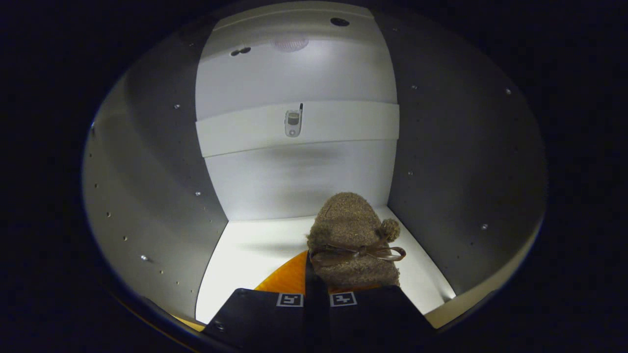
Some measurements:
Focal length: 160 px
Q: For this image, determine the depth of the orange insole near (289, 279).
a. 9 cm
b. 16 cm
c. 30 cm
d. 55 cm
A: a
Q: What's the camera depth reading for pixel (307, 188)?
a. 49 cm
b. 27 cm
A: b
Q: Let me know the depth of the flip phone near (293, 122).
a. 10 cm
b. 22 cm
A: b
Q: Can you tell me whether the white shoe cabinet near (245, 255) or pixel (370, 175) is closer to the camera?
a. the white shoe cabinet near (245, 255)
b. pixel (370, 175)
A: a
